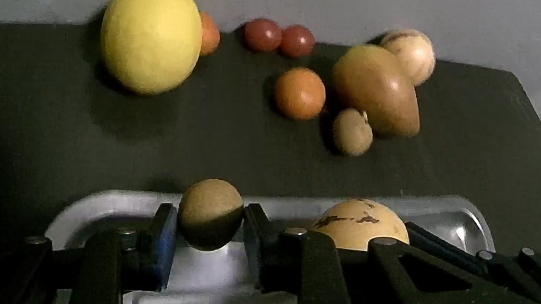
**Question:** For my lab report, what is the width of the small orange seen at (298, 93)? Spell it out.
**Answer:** Thirty-one millimetres

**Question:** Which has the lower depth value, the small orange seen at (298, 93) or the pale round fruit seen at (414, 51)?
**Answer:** The small orange

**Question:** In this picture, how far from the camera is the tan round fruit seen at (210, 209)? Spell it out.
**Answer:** One hundred fifty-four millimetres

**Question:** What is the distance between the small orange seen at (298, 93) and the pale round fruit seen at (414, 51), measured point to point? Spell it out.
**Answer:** One hundred thirty-one millimetres

